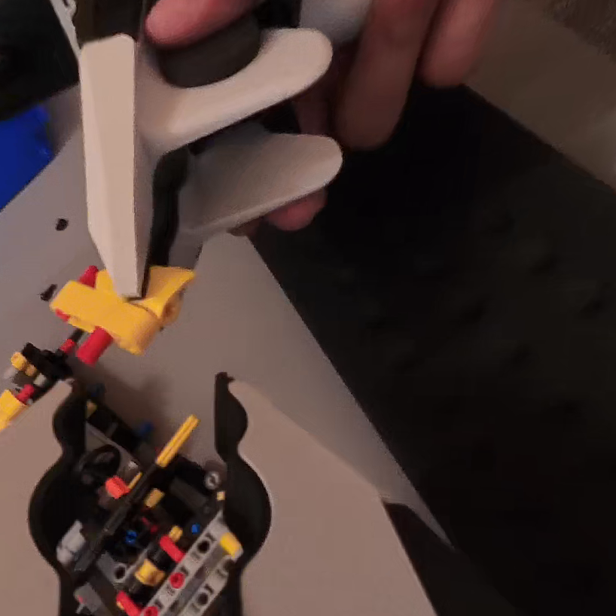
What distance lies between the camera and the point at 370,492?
0.320 ft

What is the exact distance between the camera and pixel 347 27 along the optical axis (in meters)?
0.203

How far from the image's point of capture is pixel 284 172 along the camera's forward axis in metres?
0.184

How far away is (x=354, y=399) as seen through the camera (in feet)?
0.819
